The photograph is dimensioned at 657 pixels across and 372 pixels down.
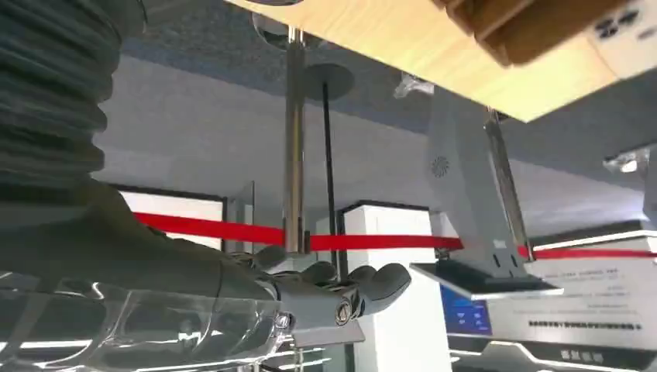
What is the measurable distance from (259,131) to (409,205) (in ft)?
7.772

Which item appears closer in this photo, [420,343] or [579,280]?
[420,343]

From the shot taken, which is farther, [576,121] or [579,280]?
[579,280]

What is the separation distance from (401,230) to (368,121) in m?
1.950

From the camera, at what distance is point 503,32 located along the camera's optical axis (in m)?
0.218

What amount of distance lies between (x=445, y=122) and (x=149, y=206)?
215.3 centimetres

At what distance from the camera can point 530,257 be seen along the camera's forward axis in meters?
1.676

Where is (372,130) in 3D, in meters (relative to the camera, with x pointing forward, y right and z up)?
(2.079, 0.268, 0.355)

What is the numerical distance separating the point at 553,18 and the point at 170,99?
1.611m

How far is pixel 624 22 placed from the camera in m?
0.352

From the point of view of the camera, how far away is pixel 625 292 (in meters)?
6.115

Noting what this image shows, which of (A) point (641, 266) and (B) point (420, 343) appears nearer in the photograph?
(B) point (420, 343)

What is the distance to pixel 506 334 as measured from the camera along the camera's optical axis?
7.642 metres

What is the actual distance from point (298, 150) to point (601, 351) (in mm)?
8059

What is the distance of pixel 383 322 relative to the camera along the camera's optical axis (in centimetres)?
334.1

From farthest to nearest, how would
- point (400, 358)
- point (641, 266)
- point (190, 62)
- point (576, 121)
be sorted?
point (641, 266) > point (400, 358) > point (576, 121) > point (190, 62)

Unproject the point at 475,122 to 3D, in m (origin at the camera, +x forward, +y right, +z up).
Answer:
(1.425, 0.624, 0.281)

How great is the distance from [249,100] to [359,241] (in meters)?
0.922

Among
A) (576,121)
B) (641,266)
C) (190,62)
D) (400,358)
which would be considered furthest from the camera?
(641,266)

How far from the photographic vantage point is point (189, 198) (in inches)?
104.60

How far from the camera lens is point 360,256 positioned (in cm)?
372.2

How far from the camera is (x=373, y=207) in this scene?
11.551 feet

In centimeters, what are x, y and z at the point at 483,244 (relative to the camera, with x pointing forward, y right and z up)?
(120.8, 56.0, -20.5)
